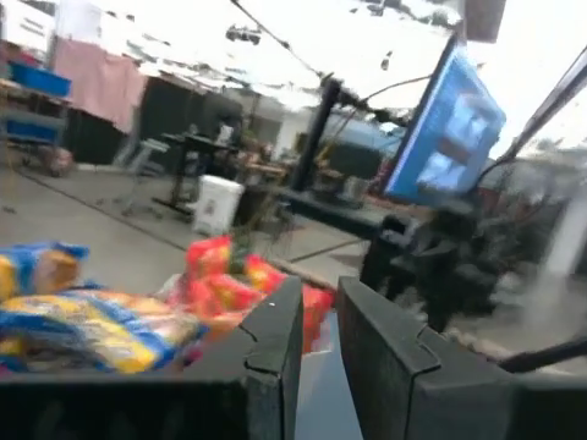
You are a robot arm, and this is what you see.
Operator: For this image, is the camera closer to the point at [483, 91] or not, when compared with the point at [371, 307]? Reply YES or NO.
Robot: NO
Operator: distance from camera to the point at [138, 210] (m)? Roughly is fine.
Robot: 4.3 m
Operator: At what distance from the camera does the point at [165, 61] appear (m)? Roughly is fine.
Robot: 4.8 m
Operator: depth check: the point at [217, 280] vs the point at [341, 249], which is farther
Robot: The point at [341, 249]
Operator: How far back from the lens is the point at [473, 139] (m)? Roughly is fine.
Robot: 1.3 m
